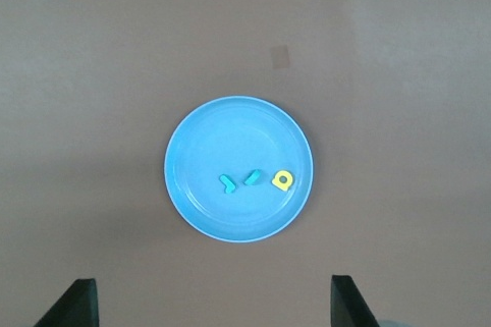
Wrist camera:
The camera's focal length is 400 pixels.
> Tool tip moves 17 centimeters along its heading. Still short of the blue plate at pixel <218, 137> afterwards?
yes
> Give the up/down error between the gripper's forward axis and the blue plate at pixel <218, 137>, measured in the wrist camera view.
up: 2.9 centimeters
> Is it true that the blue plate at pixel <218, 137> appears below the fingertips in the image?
no
